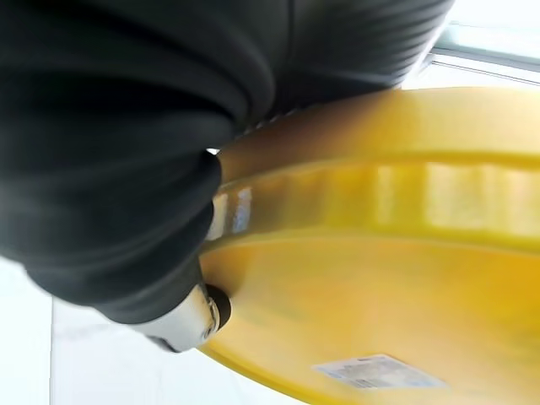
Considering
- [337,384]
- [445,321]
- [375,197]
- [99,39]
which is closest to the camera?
[99,39]

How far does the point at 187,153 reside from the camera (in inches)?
2.42

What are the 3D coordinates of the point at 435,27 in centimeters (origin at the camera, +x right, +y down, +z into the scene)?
(4.1, -4.3, 6.1)

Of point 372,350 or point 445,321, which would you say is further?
point 372,350

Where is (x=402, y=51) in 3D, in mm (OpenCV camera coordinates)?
(37, -42, 68)

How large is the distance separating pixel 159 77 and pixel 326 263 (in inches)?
3.46

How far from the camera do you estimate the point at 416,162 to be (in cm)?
6.4

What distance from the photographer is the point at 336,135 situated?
0.074m

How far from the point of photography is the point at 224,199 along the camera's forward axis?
9.1 centimetres

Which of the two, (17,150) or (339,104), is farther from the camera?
(339,104)

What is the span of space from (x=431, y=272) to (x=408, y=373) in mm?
107

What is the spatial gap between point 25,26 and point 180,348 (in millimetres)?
116

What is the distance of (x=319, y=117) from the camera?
8.0 centimetres

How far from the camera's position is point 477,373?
143 mm

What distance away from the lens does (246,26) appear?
5.1 cm

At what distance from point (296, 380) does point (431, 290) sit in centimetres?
16.4

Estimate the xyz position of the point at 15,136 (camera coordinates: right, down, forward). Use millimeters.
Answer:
(-40, -13, 44)

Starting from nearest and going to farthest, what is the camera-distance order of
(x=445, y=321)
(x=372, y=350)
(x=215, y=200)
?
(x=215, y=200), (x=445, y=321), (x=372, y=350)

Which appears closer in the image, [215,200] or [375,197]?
[375,197]

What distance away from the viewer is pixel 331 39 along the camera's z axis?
64mm

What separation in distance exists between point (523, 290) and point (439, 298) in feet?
0.086

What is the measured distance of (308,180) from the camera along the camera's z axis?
2.95 inches

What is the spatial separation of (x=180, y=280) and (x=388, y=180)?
6.4cm
